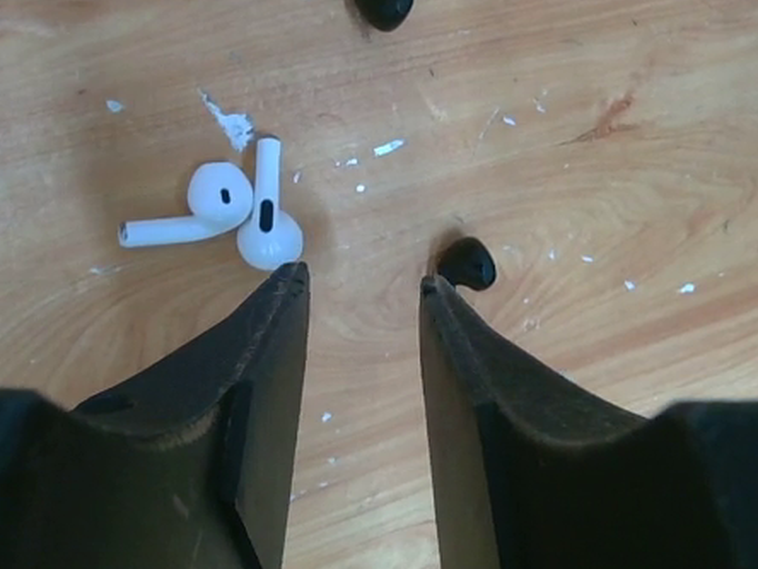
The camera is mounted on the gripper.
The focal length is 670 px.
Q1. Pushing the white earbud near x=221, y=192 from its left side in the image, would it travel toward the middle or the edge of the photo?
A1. the middle

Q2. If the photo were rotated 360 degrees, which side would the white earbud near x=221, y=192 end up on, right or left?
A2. left

